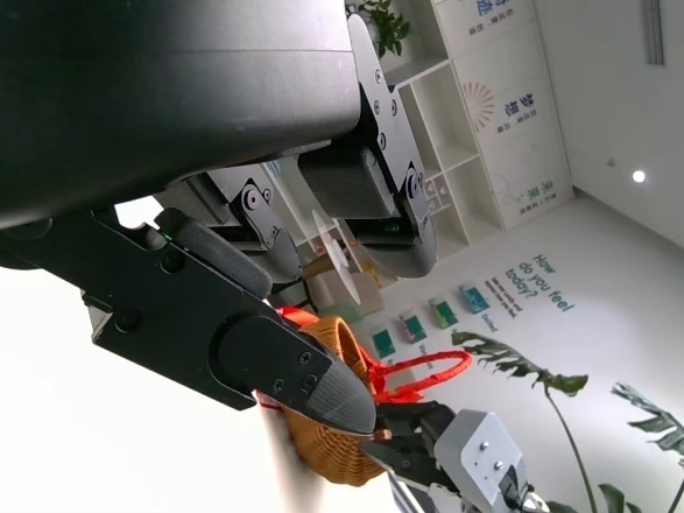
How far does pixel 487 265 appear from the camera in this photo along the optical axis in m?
3.834

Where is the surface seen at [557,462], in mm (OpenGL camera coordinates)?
(1177, -1124, -2481)

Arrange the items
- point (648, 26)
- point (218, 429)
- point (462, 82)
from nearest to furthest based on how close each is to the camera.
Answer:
point (218, 429) → point (648, 26) → point (462, 82)

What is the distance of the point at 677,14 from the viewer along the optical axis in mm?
2231

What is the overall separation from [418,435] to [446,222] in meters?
3.901

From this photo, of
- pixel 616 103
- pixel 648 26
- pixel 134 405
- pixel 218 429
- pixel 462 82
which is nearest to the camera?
pixel 134 405

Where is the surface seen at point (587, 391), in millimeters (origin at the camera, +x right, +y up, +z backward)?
(1455, -797, -2679)

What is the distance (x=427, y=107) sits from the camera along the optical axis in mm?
3805

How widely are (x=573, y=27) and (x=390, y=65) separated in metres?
1.345

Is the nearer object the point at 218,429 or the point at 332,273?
the point at 218,429

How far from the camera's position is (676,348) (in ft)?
8.583

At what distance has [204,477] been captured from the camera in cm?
33.6

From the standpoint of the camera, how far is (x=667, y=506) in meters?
2.125

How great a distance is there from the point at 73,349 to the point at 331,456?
29.9 centimetres

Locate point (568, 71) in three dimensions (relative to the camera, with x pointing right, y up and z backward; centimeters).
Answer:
(164.6, 134.7, -326.6)

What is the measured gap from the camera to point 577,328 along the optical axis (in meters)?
3.014

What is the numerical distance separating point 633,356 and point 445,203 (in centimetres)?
192.7

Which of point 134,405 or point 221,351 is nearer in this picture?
point 221,351

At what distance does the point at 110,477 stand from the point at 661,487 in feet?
9.009

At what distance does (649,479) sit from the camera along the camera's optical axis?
222.9cm

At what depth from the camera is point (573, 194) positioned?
4.012 m

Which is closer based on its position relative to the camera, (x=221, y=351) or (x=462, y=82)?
(x=221, y=351)

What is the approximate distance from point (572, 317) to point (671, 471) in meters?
1.085
